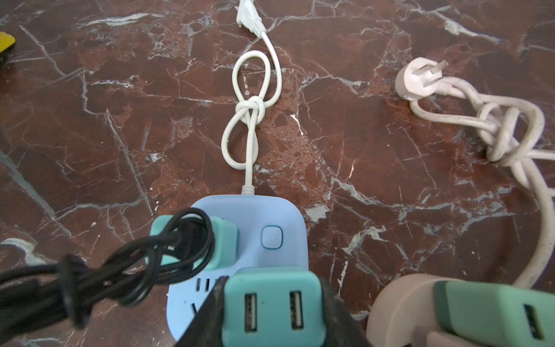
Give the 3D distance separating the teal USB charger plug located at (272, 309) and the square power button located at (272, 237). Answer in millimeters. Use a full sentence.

A string stretched from the teal USB charger plug located at (272, 309) to the square power button located at (272, 237) would measure 62mm.

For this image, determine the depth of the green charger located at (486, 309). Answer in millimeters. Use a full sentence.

The green charger located at (486, 309) lies at roughly 95mm from the camera.

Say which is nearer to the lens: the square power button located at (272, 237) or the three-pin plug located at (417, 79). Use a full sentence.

Measured from the camera, the closer of the square power button located at (272, 237) and the three-pin plug located at (417, 79) is the square power button.

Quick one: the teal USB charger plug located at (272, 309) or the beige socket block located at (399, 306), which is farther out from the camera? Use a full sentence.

Comparing the beige socket block located at (399, 306) with the teal USB charger plug located at (272, 309), the object at greater depth is the beige socket block.

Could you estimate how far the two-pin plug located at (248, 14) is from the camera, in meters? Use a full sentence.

The camera is separated from the two-pin plug located at (248, 14) by 0.245m.

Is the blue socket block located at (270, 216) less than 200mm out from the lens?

yes

